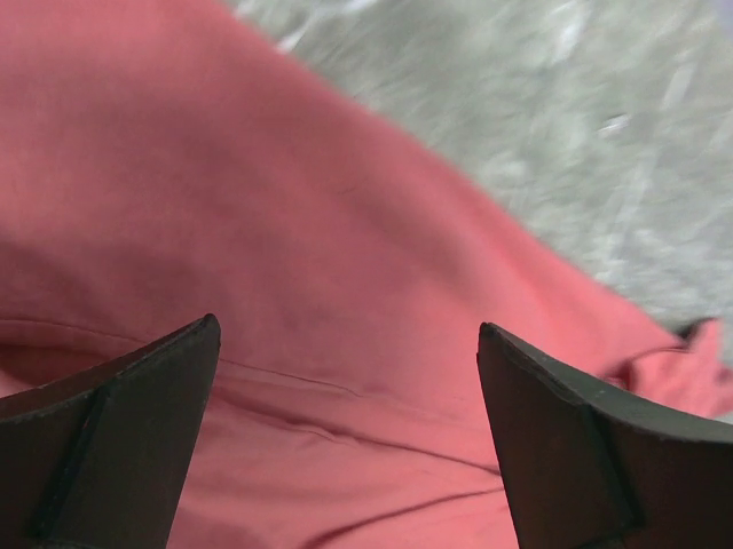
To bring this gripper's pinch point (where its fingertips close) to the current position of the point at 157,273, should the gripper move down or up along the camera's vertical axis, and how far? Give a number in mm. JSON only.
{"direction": "up", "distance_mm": 19}

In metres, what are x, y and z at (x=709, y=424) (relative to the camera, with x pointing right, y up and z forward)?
(0.053, -0.023, 0.068)

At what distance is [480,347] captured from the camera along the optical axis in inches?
5.67

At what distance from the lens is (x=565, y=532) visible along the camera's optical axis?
0.083 meters

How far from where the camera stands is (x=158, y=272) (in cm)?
15.5

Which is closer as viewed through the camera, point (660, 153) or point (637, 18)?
point (637, 18)

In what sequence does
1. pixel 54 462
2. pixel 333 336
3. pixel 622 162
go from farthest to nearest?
pixel 622 162 → pixel 333 336 → pixel 54 462

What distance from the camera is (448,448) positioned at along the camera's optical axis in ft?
0.863

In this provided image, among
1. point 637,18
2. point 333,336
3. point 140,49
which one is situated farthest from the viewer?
point 637,18

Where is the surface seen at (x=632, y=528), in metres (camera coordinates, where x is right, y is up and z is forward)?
(0.040, -0.037, 0.066)

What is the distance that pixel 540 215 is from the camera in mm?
239

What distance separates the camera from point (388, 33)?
167mm

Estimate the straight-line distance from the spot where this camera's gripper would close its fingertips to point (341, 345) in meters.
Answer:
0.055

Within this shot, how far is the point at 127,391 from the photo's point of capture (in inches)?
3.65

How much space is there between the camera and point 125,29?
5.06 inches

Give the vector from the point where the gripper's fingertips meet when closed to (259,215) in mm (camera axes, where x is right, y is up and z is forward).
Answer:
(-33, 40, 16)

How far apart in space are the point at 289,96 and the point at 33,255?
0.316 ft

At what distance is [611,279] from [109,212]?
0.285 m

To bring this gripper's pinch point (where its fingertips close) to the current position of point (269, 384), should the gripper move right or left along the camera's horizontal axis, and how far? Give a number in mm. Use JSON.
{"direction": "left", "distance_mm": 35}

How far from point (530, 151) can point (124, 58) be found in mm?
177

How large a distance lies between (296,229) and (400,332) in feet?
0.249

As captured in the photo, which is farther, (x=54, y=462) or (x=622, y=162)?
(x=622, y=162)

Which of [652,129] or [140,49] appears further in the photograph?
[652,129]

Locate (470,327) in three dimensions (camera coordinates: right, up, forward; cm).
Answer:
(5.6, -2.7, 23.9)

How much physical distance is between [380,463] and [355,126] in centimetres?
17.2

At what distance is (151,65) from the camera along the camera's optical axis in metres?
0.134

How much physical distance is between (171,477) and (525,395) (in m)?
0.090
